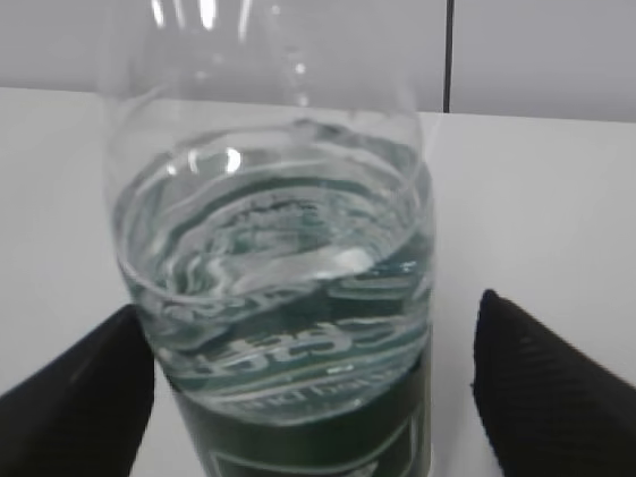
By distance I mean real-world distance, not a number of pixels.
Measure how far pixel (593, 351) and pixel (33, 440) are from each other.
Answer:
Approximately 7.2 inches.
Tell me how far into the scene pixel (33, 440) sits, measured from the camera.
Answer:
Approximately 2.9 inches.
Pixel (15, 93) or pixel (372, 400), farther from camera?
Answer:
Pixel (15, 93).
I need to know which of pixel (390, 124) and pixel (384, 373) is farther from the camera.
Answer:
Pixel (390, 124).
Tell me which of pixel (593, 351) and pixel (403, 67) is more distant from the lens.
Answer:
Pixel (403, 67).
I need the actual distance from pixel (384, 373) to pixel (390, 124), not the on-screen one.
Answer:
Approximately 10.3 inches.
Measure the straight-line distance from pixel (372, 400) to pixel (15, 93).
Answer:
Approximately 17.5 inches.
